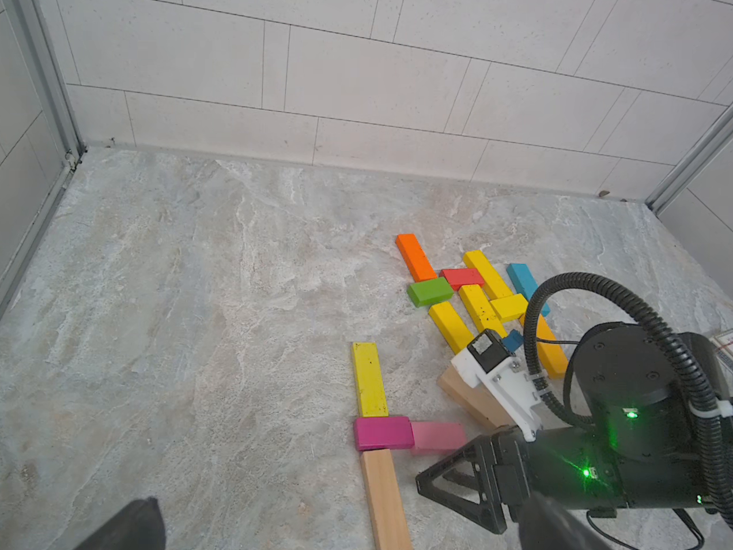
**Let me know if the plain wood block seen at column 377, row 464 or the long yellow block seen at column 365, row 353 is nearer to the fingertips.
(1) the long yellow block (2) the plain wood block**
2

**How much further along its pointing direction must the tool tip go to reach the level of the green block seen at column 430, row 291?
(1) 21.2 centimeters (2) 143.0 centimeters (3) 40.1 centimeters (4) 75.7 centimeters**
3

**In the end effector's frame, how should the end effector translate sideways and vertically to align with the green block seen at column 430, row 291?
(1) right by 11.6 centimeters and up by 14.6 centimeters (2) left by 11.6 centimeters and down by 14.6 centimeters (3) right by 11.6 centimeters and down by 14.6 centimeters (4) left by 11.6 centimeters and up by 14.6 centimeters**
3

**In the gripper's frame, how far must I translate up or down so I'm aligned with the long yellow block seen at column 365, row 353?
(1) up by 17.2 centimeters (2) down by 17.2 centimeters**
2

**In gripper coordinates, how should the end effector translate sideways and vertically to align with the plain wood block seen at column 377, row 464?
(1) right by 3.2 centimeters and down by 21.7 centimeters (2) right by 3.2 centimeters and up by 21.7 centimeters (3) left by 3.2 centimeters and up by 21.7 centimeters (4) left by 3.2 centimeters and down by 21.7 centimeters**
1

